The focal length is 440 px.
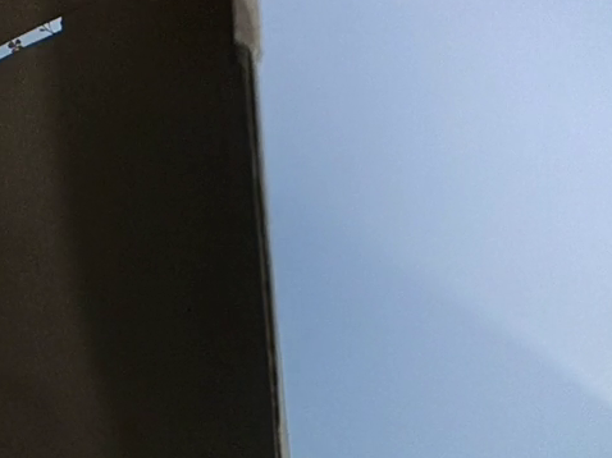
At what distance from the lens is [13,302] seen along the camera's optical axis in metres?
0.157

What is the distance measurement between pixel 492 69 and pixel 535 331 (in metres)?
0.374

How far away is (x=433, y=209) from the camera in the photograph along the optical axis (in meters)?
0.565

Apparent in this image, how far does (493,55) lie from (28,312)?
0.579 m

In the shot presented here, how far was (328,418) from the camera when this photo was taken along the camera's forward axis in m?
0.641

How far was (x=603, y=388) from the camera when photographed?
567mm

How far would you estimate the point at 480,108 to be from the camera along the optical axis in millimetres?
532

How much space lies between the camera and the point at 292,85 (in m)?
0.560

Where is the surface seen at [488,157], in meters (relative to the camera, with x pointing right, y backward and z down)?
(0.242, -0.542, -0.096)

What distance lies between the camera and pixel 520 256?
557 mm

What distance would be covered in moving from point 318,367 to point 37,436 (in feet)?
1.636

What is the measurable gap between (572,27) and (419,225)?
366mm

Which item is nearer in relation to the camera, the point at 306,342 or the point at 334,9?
the point at 334,9

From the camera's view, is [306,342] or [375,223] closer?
[375,223]

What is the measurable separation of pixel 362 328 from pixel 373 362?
0.189 feet

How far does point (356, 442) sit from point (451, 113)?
515 millimetres

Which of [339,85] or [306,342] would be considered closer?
[339,85]

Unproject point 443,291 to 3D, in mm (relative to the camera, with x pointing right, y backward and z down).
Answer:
(191, -581, 84)

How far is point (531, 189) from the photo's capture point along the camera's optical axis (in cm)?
54.0

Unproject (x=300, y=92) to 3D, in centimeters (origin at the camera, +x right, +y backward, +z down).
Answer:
(-0.7, -56.1, -18.1)

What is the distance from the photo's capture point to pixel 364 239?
22.99 inches
